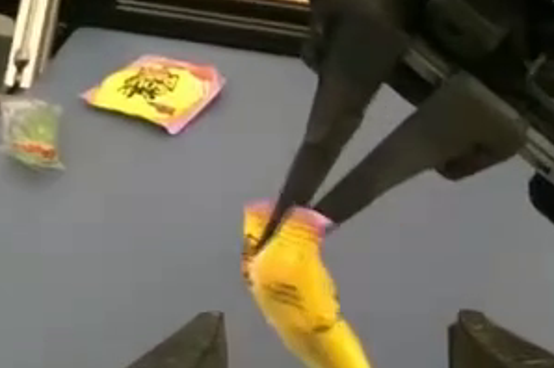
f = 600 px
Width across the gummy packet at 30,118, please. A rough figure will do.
32 millimetres
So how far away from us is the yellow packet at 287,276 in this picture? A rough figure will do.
159 millimetres
